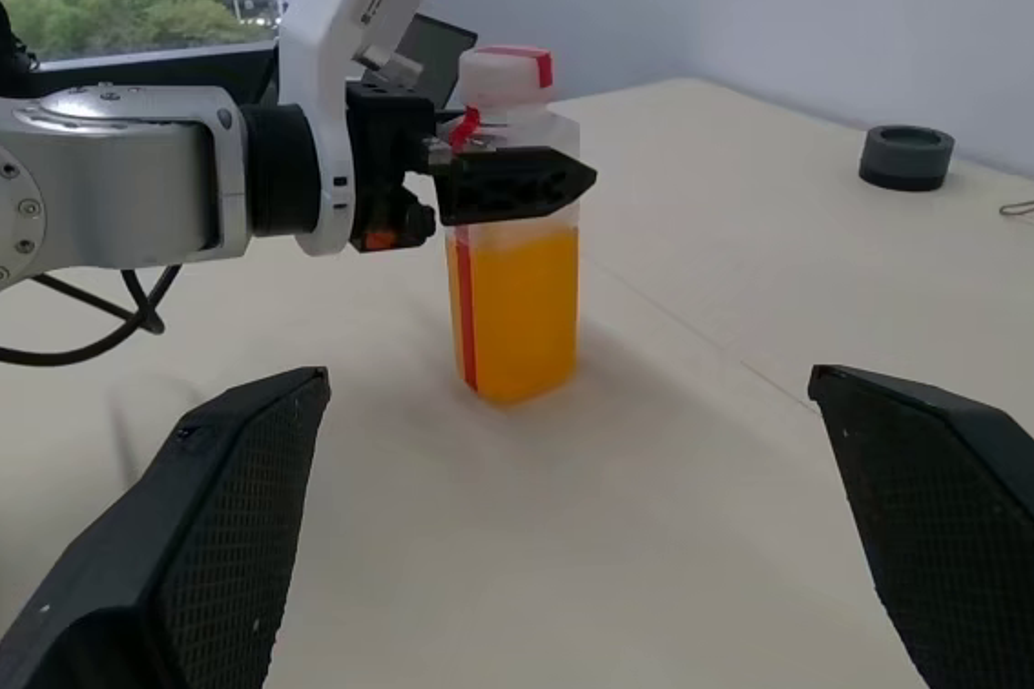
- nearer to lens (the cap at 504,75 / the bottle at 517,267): cap
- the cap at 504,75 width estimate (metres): 0.026
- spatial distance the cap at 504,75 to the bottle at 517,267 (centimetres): 8.7
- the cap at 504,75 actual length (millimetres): 39
